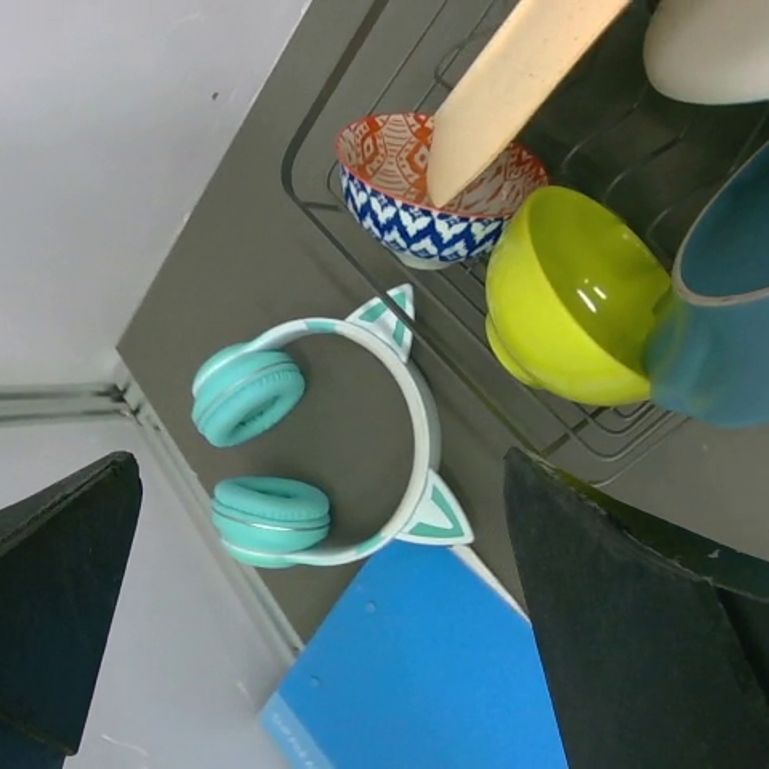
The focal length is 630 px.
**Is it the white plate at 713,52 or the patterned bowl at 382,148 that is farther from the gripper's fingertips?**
The patterned bowl.

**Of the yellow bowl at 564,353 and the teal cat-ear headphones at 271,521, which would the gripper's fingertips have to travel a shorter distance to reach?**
The yellow bowl.

